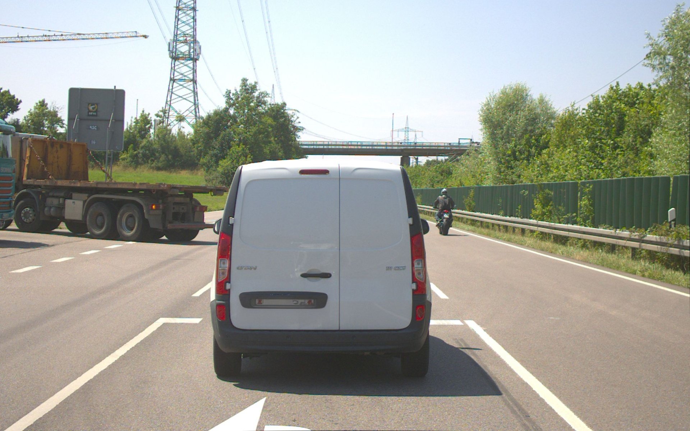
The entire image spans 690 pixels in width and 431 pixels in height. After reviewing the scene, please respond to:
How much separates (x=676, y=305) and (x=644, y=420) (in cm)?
910

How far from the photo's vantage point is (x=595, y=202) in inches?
1247

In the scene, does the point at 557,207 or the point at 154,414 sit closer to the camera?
the point at 154,414

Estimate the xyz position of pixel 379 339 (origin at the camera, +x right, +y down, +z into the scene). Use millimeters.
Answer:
(275, 965, 9274)

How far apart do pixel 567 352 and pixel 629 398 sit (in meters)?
2.56

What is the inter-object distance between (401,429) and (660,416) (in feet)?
6.12

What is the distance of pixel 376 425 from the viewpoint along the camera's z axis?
8037 millimetres

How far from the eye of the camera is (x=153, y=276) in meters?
21.4

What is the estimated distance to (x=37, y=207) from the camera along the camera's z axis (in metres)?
39.2

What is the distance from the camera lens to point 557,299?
58.1ft

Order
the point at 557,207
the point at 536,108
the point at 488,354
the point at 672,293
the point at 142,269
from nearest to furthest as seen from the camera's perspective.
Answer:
the point at 488,354 → the point at 672,293 → the point at 142,269 → the point at 557,207 → the point at 536,108

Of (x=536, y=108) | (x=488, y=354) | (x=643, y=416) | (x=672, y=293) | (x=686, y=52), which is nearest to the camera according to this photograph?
(x=643, y=416)

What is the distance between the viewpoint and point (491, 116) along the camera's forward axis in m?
66.3

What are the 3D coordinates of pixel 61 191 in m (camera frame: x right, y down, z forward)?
(-8.86, -0.61, 38.78)

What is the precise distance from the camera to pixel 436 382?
9.77 m

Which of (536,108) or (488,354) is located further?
(536,108)

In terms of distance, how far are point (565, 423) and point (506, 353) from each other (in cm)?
336

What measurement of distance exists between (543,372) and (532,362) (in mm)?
737

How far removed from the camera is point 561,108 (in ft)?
217

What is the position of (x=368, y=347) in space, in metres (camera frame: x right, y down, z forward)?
(0.19, 1.02, 9.31)

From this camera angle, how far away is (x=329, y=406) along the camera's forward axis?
899 centimetres

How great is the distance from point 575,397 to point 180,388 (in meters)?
3.02

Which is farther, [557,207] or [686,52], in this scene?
[557,207]
